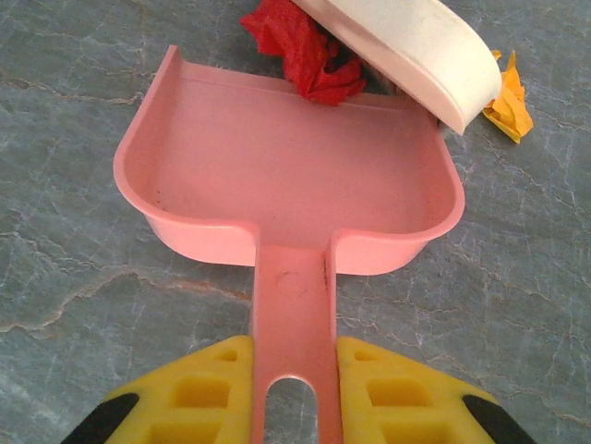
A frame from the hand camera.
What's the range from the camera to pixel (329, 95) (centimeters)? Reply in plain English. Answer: In camera coordinates, pixel (329, 95) has a depth of 19.4 centimeters.
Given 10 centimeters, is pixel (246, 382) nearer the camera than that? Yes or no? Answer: yes
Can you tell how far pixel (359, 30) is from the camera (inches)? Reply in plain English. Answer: The camera is separated from pixel (359, 30) by 5.3 inches.
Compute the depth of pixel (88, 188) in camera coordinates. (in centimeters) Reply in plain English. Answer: The camera is separated from pixel (88, 188) by 17.8 centimeters.
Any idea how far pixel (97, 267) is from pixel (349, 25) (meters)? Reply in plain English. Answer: Between pixel (97, 267) and pixel (349, 25), the distance is 0.154 meters.
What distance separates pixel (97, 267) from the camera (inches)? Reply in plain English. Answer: The z-distance from the camera to pixel (97, 267) is 6.6 inches.
